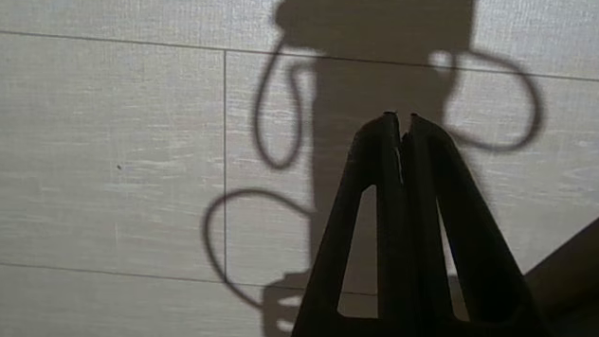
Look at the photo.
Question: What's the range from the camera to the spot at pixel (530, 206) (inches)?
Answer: Around 18.2 inches.

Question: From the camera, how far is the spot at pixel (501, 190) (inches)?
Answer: The spot at pixel (501, 190) sits about 18.1 inches away.

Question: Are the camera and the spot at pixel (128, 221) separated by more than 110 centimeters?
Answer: Nope.

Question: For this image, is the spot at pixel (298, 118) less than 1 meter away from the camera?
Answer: Yep.

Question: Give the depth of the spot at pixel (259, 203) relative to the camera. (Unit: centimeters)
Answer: About 48.3 centimeters from the camera.

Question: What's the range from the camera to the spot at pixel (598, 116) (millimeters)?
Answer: Somewhere near 430 millimeters.

